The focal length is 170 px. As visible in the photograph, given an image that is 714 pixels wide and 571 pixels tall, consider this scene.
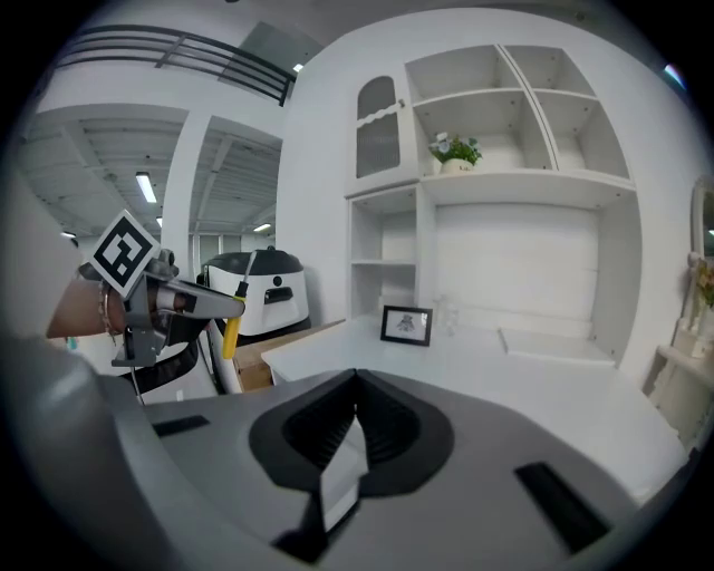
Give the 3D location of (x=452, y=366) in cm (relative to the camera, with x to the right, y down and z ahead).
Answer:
(22.6, 19.3, 35.5)

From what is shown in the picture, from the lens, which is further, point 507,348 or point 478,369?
point 507,348

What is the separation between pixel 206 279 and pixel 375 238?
0.91 m

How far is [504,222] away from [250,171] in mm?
3301

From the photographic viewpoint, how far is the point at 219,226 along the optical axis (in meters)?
4.66

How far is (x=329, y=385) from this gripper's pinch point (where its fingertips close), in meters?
0.02

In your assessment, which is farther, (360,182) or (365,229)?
(365,229)

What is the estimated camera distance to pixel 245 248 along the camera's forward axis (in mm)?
5752

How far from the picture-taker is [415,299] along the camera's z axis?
49.8 cm

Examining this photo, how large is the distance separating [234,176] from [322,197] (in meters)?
2.59

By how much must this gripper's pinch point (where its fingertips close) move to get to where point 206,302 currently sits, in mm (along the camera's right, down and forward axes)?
(-173, -34, 51)

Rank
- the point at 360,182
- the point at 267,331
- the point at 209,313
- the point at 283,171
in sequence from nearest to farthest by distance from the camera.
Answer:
the point at 209,313, the point at 360,182, the point at 267,331, the point at 283,171

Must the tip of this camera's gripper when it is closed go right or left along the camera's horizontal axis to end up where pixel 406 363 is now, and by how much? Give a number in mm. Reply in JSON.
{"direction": "right", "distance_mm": 123}

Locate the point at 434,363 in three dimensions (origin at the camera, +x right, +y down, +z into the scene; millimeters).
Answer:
(186, 189, 375)

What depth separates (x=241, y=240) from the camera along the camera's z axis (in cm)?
572.5

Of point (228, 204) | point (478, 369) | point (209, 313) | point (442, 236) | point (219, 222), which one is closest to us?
point (209, 313)

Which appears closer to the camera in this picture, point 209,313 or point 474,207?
point 209,313

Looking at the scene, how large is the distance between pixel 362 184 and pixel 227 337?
597 mm

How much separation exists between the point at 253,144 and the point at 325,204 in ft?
5.79

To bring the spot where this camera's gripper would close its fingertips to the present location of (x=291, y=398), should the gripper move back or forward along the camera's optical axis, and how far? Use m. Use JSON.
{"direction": "back", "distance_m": 0.038}

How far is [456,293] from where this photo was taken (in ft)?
2.08

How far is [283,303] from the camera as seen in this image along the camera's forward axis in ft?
2.78

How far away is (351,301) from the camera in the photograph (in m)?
0.66

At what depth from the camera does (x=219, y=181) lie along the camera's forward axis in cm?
218.8

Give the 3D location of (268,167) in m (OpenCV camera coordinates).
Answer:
(-1.440, -1.890, 2.133)

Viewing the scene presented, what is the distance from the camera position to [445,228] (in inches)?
24.92

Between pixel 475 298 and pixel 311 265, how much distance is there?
1.01m
